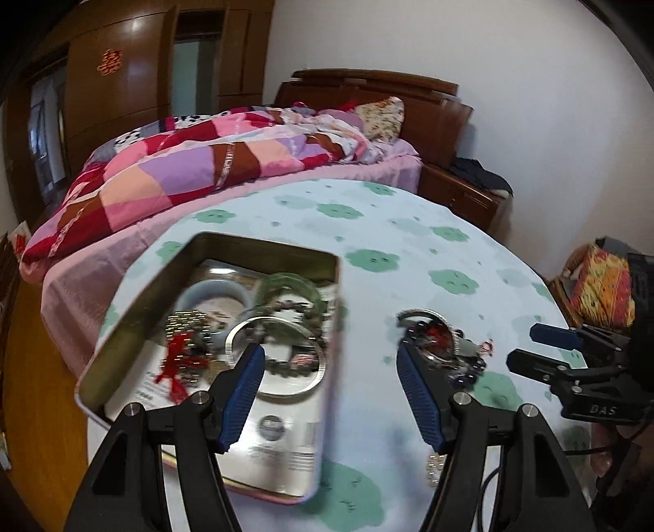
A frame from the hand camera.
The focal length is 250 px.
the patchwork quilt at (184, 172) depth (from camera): 64.1 cm
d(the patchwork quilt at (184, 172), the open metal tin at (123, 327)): 70.4 cm
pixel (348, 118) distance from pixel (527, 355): 161.7 cm
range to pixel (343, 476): 12.6 cm
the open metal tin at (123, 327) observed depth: 13.3 cm
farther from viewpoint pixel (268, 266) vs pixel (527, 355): pixel (268, 266)
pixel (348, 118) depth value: 133.7 cm
